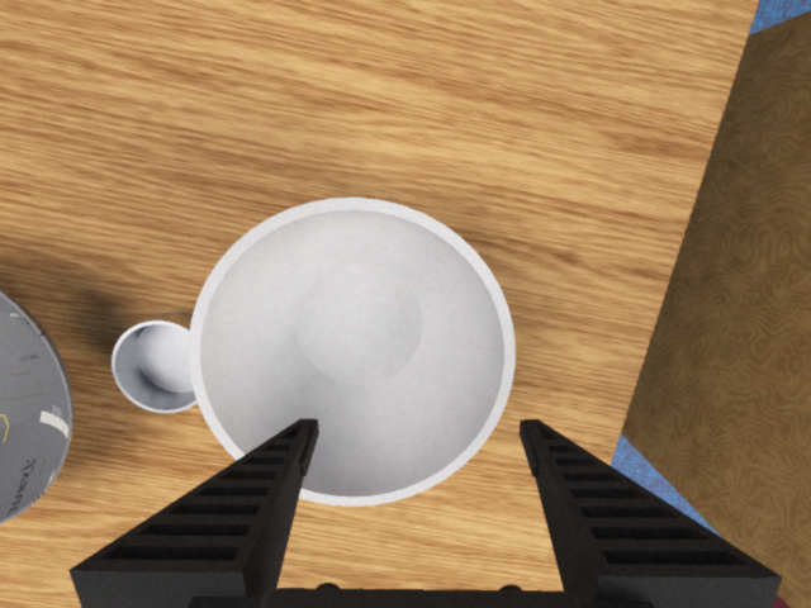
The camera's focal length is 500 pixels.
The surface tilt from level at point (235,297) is 70°.
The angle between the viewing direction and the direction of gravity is 14°.
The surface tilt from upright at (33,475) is 37°.
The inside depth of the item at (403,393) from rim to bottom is 2.3 inches.
